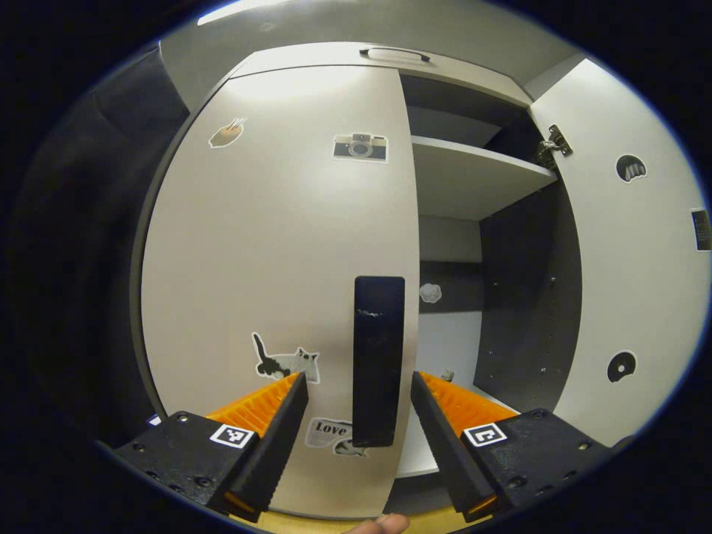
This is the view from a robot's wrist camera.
**Question:** What's the 3D distance the spot at pixel (189, 256) to the spot at pixel (305, 361)? A rough figure will do. Tell me briefly.
**Answer:** 14 cm or so.

**Question:** Please tell me whether the spot at pixel (420, 308) or the spot at pixel (189, 256) is farther from the camera. Tell me briefly.
**Answer:** the spot at pixel (420, 308)

**Question:** Estimate the distance between the camera and the spot at pixel (510, 324). A rough figure will do. Tell me briefly.
**Answer:** Depth: 36 cm.

**Question:** distance camera the spot at pixel (305, 361)
A rough figure will do. Tell me briefly.
**Answer:** Close to 16 cm.

**Question:** Need depth of the spot at pixel (265, 196) from the camera. A rough figure will do. Tell me briefly.
**Answer:** It's 17 cm away.

**Question:** How far is the spot at pixel (492, 388) from where the picture was taken? A rough figure will do. Tell me briefly.
**Answer:** Maybe 37 cm.

**Question:** what is distance of the spot at pixel (205, 195) to the camera
A rough figure will do. Tell me briefly.
**Answer:** It's 17 cm away.

